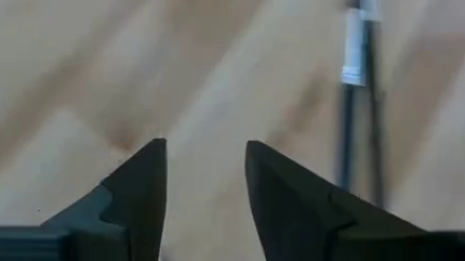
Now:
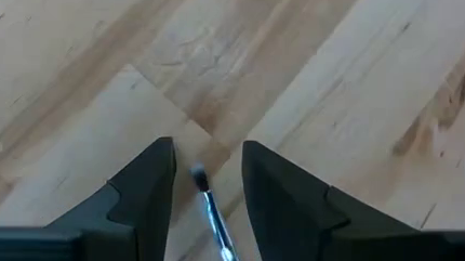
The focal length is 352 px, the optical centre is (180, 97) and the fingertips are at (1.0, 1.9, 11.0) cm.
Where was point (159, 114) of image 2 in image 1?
[87, 141]
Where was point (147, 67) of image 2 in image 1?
[75, 109]
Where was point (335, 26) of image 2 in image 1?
[223, 55]
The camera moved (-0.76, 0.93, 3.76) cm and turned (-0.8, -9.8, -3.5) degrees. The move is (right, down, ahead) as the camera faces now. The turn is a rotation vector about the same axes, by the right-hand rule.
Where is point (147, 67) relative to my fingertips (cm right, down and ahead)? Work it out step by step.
Match in image 1: (75, 109)
Lens distortion: small
Corrected for the turn = (75, 109) rotated by (0.8, 9.8, 3.5) degrees = (138, 99)
Disparity in y = 99 - 67 = 32 px
Pixels from centre = 99 - 97 = 2 px
Depth = (focal length × move down - pixels from centre × move ahead) / disparity = (352 × 0.93 - 2 × 3.76) / 32 = (327.36 - 7.52) / 32 = 319.84 / 32 = 10.0 cm
Right of the camera = (x - centre x) × depth / focal length = (147 - 180) × 10.0 / 352 = -0.9 cm
Down from the camera = (y - centre y) × depth / focal length = (67 - 97) × 10.0 / 352 = -0.9 cm
Offset = (right, down, depth) - fingertips = (-0.9, -0.9, 10.0) - (1.0, 1.9, 11.0) = (-1.9, -2.8, -1.0) cm
Between the fingers? no
